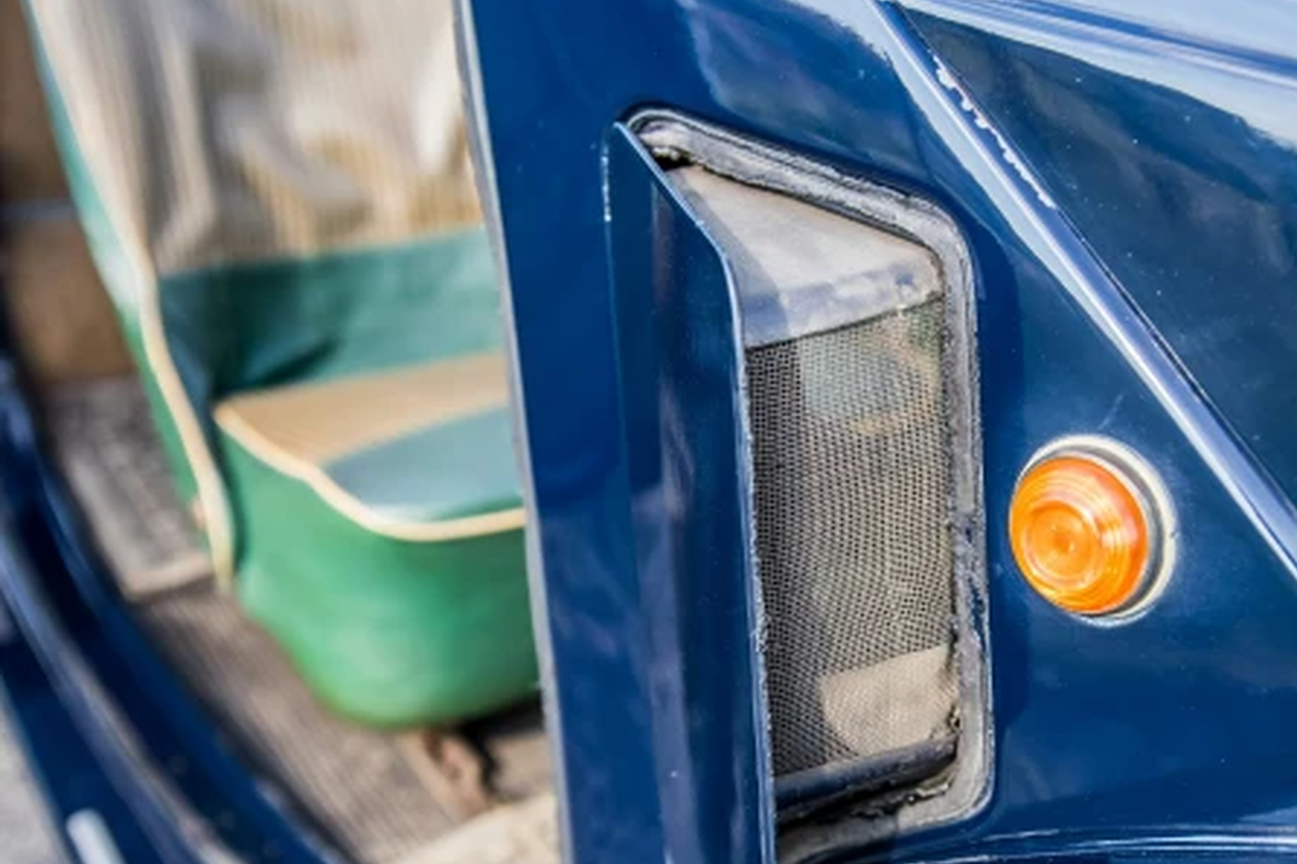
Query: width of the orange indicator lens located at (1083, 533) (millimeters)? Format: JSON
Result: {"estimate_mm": 56}
